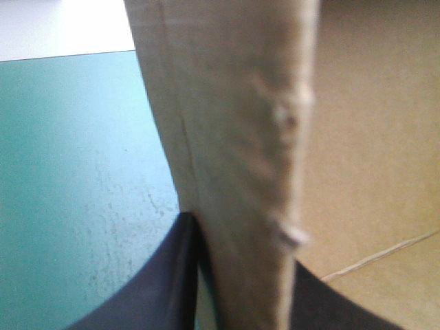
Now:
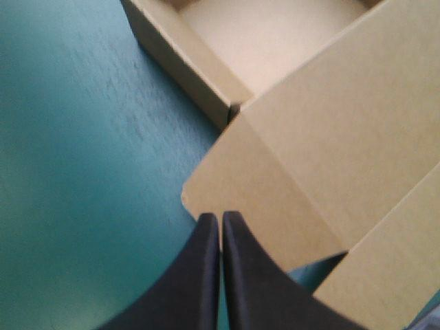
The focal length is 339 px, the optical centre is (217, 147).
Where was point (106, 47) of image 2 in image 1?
[91, 235]
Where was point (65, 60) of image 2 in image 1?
[41, 239]
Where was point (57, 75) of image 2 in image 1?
[24, 257]
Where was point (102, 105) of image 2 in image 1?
[59, 311]
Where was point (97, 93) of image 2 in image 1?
[60, 293]
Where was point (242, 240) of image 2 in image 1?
on the gripper
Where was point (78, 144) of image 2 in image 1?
out of view
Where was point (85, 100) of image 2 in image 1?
[43, 298]
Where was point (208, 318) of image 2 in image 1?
on the gripper
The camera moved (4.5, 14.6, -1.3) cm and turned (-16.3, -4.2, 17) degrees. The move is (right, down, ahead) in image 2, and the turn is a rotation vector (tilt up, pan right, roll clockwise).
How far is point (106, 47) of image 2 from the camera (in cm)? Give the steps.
Same point in image 1: (91, 235)
Lens distortion: small
Corrected for the turn = (91, 235) rotated by (16.3, 4.2, -17) degrees = (138, 164)
Disparity in y = 164 − 47 = 117 px
Pixels from centre = 164 − 147 = 17 px
Depth = (focal length × move down − pixels from centre × move ahead) / disparity = (339 × 14.6 − 17 × (-1.3)) / 117 = (4949.4 − (-22.1)) / 117 = 4971.5 / 117 = 42.5 cm
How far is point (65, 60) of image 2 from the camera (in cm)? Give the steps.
Same point in image 1: (41, 239)
Lens distortion: small
Corrected for the turn = (41, 239) rotated by (16.3, 4.2, -17) degrees = (97, 180)
Disparity in y = 180 − 60 = 120 px
Pixels from centre = 180 − 147 = 33 px
Depth = (focal length × move down − pixels from centre × move ahead) / disparity = (339 × 14.6 − 33 × (-1.3)) / 120 = (4949.4 − (-42.9)) / 120 = 4992.3 / 120 = 41.6 cm
